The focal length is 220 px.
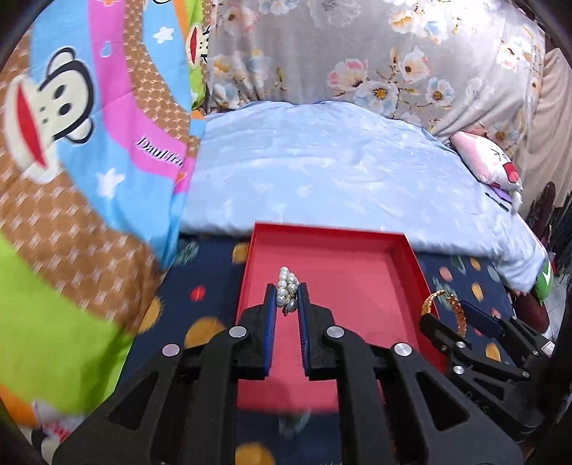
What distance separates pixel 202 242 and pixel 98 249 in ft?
0.566

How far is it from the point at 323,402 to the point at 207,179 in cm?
41.3

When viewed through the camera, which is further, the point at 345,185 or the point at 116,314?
the point at 345,185

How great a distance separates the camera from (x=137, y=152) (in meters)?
0.337

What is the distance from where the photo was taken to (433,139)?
86.9 cm

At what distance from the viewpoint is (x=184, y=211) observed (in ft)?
1.106

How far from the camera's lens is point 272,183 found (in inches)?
16.29

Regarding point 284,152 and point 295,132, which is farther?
point 295,132

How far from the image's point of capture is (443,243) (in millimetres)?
345

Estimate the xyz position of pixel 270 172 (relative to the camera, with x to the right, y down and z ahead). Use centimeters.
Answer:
(-3.4, -12.5, 44.6)

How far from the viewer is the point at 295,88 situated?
2.823ft

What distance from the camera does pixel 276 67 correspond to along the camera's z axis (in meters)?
0.775

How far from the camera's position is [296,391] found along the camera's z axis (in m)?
0.191

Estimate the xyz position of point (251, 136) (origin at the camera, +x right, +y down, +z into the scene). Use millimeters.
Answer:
(-101, -282, 601)

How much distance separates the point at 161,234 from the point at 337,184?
0.345 meters

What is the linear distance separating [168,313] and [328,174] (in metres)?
0.410

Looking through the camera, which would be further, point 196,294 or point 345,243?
point 345,243

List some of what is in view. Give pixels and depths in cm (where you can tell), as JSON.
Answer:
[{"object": "red tray", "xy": [358, 286], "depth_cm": 30.2}, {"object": "pearl strand", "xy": [287, 286]}]
